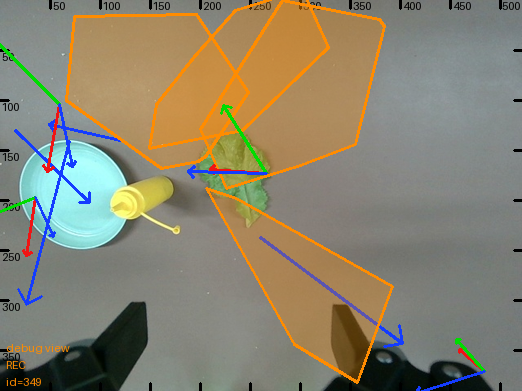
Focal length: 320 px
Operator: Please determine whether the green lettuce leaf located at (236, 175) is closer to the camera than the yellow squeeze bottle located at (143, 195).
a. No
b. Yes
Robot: a
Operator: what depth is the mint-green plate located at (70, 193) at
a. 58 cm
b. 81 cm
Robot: a
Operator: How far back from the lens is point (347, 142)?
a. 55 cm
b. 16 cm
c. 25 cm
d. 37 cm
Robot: a
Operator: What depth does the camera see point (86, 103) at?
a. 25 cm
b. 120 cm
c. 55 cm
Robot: c
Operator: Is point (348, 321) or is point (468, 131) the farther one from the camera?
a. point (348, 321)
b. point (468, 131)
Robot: b
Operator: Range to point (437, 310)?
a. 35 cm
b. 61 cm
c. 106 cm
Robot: b
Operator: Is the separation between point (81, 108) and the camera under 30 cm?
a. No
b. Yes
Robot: a
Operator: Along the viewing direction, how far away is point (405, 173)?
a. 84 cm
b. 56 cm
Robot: b
